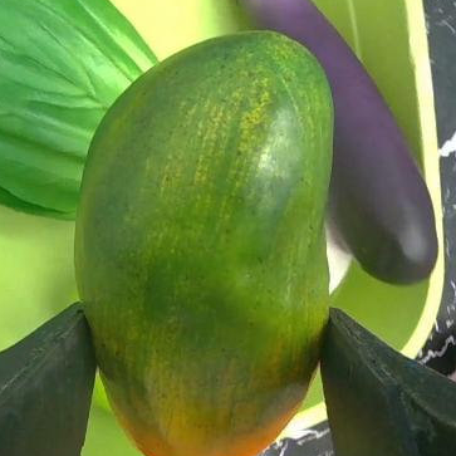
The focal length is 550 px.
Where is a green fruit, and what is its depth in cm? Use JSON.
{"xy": [201, 271], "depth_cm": 11.1}
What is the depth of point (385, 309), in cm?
28.3
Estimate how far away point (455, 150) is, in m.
0.357
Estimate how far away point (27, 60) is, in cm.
20.9
